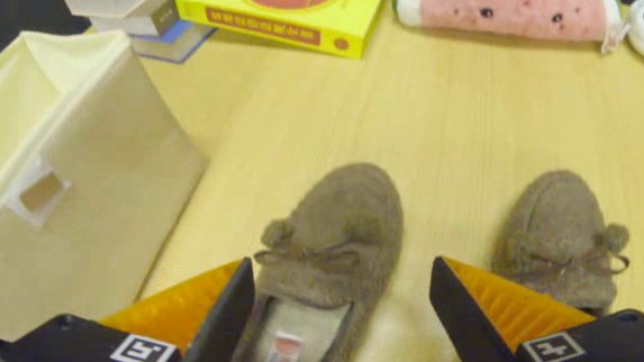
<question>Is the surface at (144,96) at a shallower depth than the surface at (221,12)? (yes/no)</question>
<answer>Yes</answer>
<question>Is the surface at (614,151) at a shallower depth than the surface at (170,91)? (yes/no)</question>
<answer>Yes</answer>
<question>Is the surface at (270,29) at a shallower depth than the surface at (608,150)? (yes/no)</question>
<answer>No</answer>
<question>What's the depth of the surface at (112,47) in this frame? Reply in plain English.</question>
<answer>The z-distance from the camera to the surface at (112,47) is 19.8 cm.</answer>
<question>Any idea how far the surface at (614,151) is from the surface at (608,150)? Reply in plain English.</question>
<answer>In the real scene, the surface at (614,151) and the surface at (608,150) are separated by 0.7 cm, point to point.</answer>
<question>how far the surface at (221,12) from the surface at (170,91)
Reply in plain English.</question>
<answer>Measured point to point, the surface at (221,12) and the surface at (170,91) are 12.9 cm apart.</answer>
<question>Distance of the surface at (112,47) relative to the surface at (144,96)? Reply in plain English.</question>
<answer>The straight-line distance between the surface at (144,96) and the surface at (112,47) is 4.6 cm.</answer>
